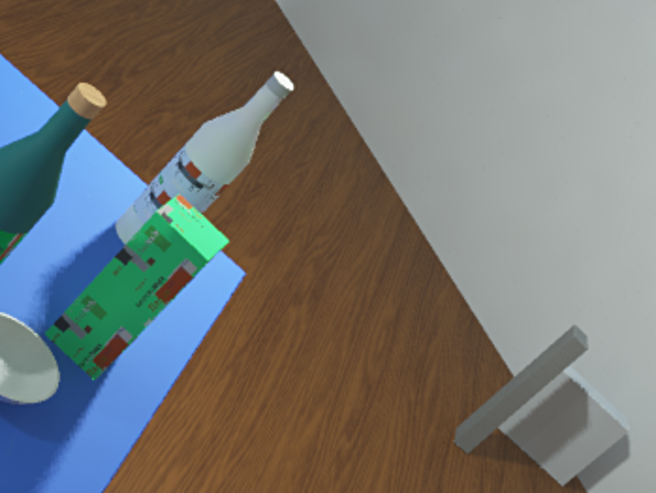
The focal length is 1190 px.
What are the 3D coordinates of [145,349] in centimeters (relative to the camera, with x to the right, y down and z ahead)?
(-21.8, 12.2, 143.8)

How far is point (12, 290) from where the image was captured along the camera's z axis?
134.0 cm

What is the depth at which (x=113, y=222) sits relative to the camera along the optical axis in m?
1.589

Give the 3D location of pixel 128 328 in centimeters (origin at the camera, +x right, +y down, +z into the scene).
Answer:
(-21.4, 8.8, 129.8)

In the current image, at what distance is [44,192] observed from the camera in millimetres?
1126

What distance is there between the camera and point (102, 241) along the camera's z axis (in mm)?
1538

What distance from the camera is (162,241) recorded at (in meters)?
1.256

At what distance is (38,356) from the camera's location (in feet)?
4.134

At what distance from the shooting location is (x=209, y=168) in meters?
1.510

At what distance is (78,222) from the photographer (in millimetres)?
1529

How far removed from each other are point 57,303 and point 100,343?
0.329ft

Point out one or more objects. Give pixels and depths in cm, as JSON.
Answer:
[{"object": "box", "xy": [136, 286], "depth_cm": 128.0}, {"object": "bottle", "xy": [207, 159], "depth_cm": 150.6}, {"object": "bowl", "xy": [4, 358], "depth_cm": 124.6}]
